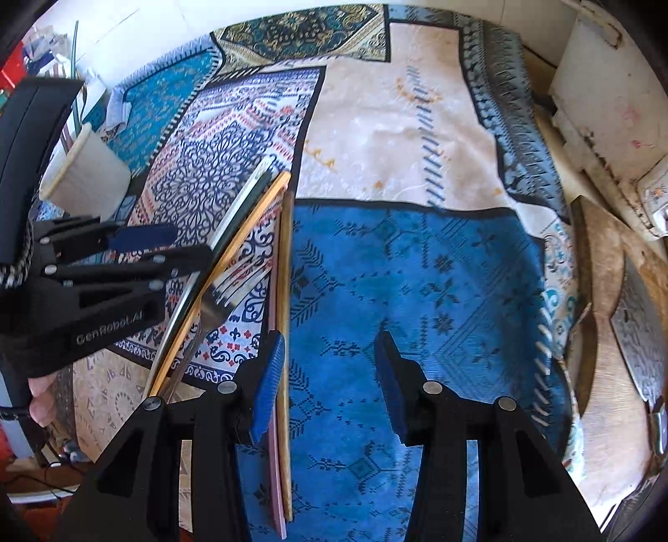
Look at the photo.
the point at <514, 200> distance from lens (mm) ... 156
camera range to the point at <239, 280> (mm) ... 163
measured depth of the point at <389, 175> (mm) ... 172
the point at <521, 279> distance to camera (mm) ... 129
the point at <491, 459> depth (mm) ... 47
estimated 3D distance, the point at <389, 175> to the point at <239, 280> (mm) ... 127
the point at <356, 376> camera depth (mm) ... 139
